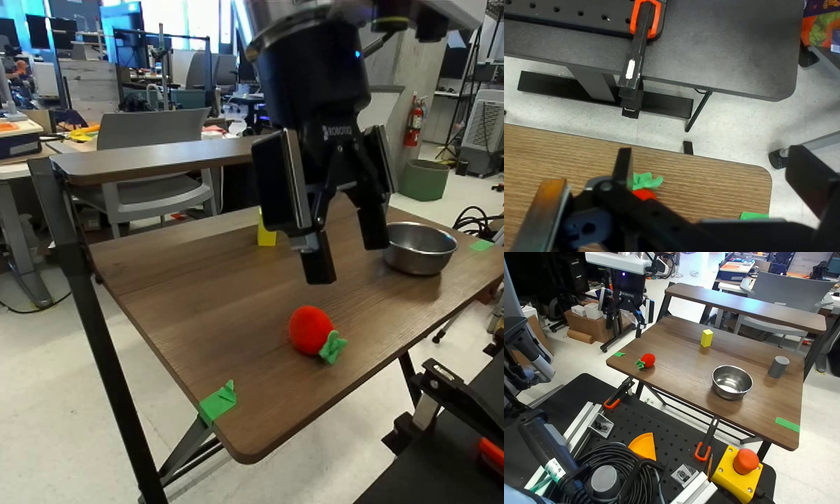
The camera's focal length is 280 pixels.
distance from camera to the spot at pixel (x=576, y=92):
100.4 cm.
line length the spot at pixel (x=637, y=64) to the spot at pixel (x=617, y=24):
6.4 cm.
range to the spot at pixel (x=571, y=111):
102.0 cm.
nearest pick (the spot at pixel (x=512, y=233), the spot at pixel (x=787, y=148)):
The spot at pixel (x=512, y=233).
